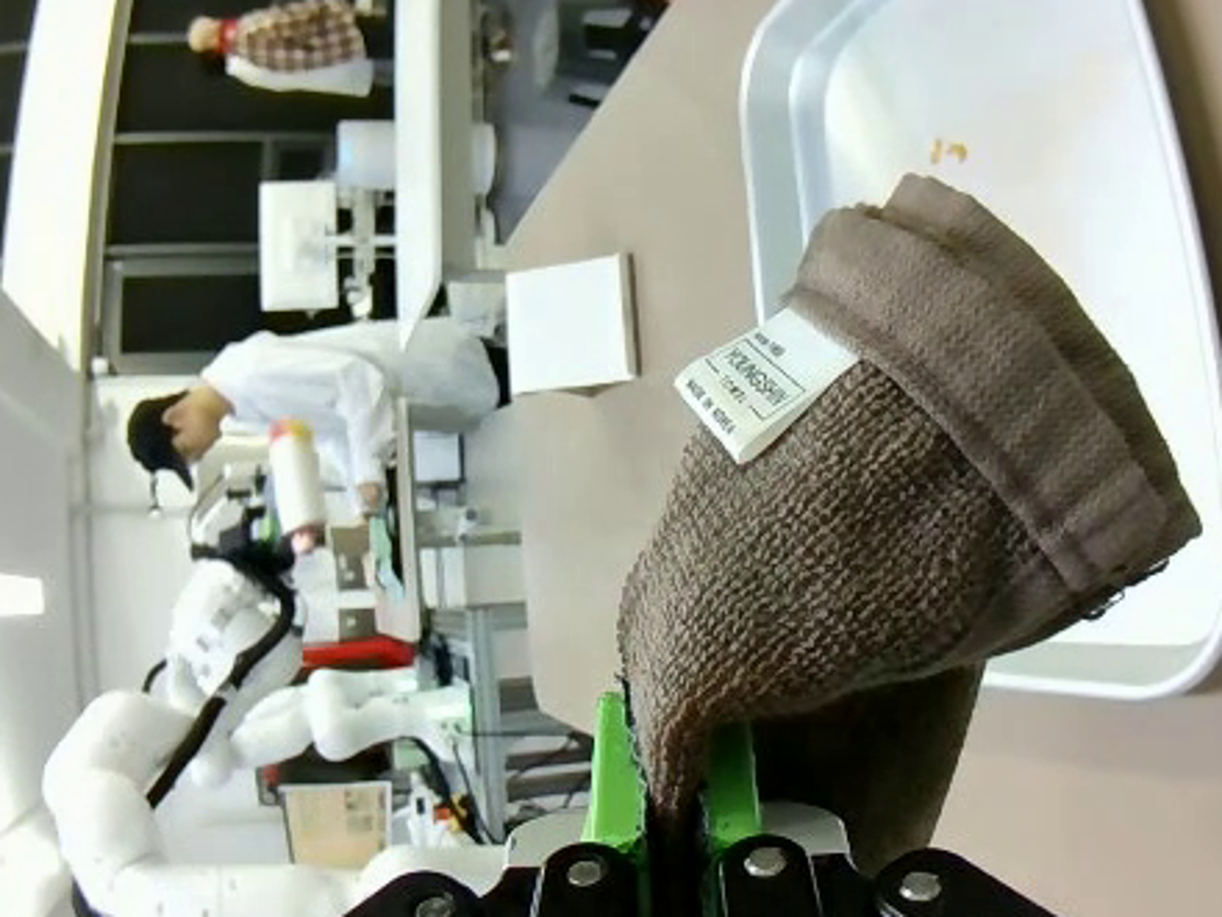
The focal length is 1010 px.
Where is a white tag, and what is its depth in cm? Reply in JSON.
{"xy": [762, 376], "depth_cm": 13.3}
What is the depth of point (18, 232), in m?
5.01
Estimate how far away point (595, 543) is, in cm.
97.1
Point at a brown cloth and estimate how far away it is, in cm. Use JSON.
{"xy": [978, 484], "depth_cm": 12.0}
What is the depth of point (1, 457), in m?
3.99
